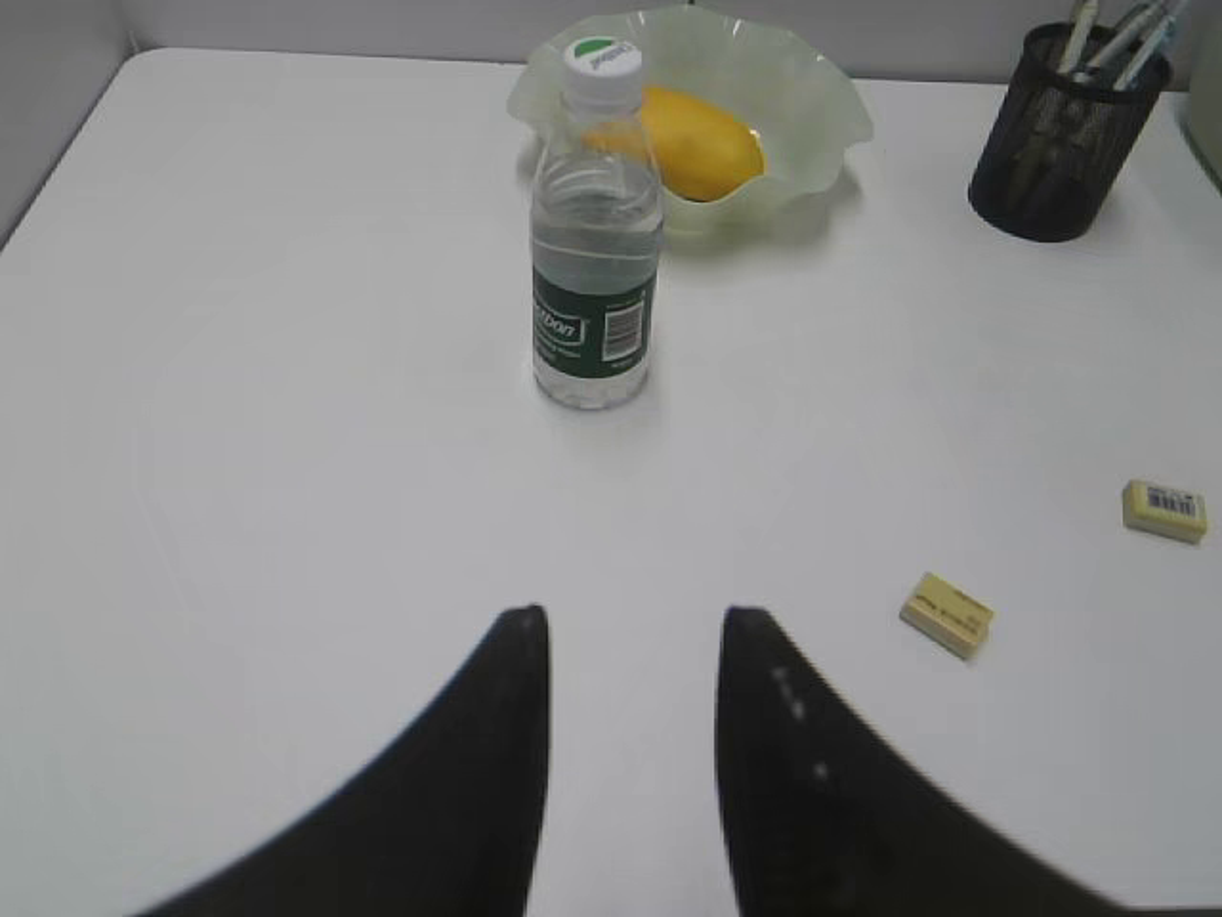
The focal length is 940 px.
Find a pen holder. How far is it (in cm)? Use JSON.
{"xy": [1058, 138], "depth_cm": 54.3}
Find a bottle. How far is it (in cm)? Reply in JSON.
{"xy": [596, 247], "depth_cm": 39.5}
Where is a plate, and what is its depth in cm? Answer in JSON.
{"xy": [825, 115], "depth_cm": 60.7}
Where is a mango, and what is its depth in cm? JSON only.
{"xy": [697, 138], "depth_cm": 55.4}
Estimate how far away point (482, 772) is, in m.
0.080
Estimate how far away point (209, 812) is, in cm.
33.2
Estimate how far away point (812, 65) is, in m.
0.621
